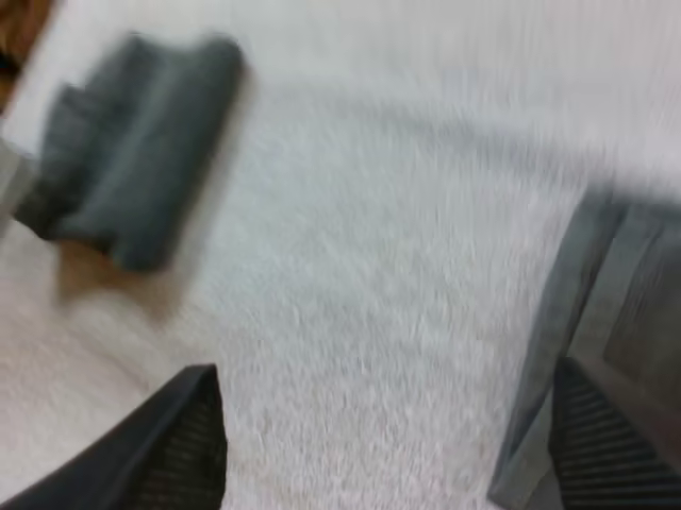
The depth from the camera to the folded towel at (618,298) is 30 cm.
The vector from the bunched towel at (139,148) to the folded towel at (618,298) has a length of 31 cm.
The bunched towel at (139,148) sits 43 cm from the camera.
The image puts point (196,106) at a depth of 43 cm.
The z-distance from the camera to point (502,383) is 32 cm.
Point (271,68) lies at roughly 44 cm from the camera.
